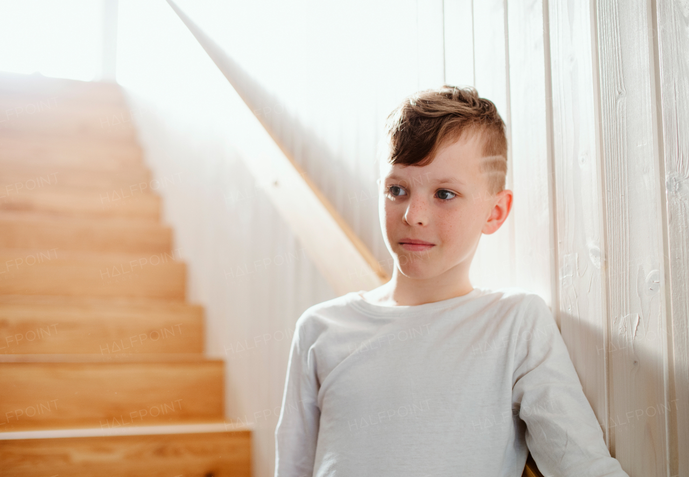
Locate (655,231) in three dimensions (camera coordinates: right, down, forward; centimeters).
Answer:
(34, -1, 62)

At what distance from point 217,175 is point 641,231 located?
1.45 meters

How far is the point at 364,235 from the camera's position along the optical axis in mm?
1240

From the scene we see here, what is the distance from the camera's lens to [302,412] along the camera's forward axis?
905mm

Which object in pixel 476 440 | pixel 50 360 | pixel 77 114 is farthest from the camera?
pixel 77 114

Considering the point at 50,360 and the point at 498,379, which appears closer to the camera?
the point at 498,379

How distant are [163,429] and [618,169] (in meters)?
1.14

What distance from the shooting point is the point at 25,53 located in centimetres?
407

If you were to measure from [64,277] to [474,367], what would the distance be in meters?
1.58

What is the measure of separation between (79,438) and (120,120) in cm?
249

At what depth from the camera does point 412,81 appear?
114 centimetres

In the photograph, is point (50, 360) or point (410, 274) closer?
point (410, 274)

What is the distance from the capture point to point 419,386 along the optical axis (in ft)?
2.54

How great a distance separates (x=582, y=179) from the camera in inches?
28.5

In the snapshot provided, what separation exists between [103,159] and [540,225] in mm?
2439

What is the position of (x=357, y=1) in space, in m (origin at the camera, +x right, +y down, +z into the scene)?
(0.03, -0.58, 1.41)

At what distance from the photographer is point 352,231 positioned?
129cm

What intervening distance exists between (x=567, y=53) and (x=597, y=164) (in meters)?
0.16

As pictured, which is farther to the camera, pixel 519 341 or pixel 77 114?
pixel 77 114

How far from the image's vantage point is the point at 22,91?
10.6ft

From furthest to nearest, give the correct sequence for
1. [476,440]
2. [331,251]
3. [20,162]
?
1. [20,162]
2. [331,251]
3. [476,440]

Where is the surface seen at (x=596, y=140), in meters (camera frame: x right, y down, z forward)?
(0.31, -0.12, 0.70)

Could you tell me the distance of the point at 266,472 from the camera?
4.27ft
